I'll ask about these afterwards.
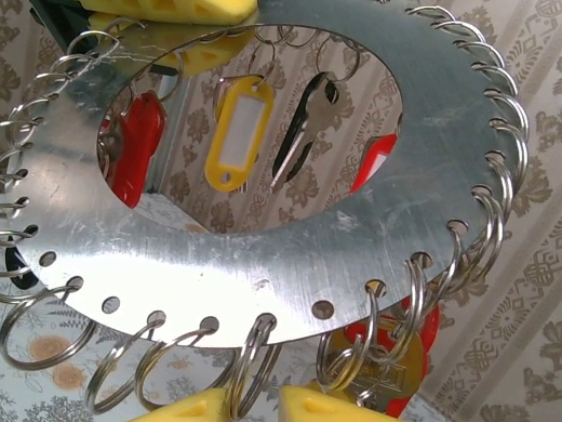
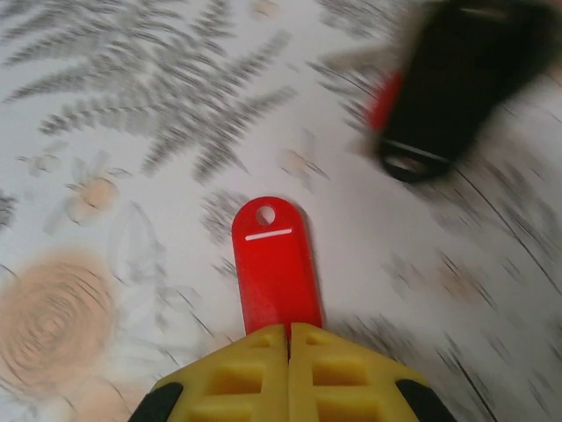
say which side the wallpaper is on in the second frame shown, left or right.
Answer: left
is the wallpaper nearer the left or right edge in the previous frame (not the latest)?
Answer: right
